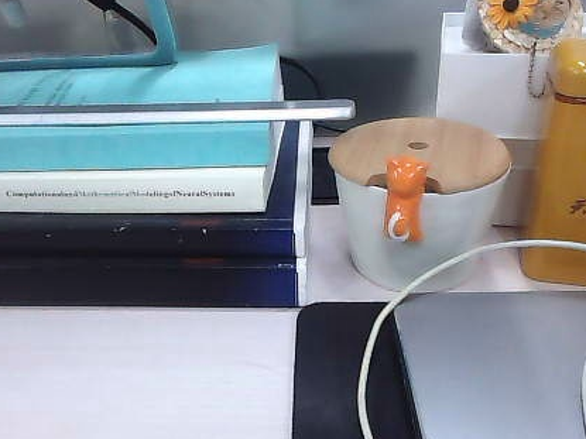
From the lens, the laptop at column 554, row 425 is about 26.9 cm away.
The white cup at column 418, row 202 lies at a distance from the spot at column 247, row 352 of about 12.2 cm.
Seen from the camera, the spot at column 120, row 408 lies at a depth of 31.2 cm.
